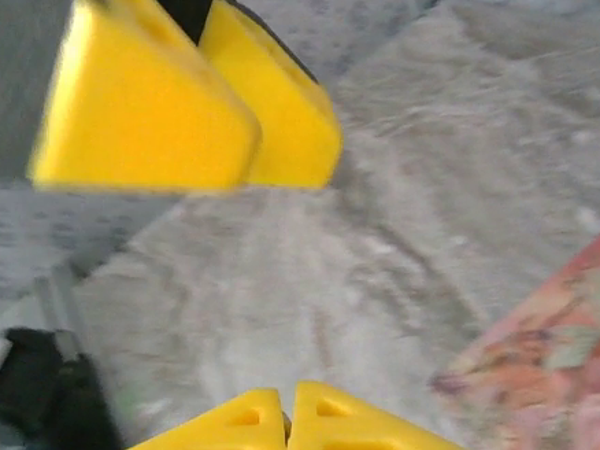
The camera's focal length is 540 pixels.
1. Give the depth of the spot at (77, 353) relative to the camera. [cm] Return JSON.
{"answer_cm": 59.8}
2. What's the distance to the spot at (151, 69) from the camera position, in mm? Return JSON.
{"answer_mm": 92}
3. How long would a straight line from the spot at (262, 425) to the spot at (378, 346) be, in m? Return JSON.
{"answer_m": 0.423}
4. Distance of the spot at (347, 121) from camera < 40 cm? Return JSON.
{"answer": false}
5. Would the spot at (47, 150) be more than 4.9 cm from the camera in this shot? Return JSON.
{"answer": true}
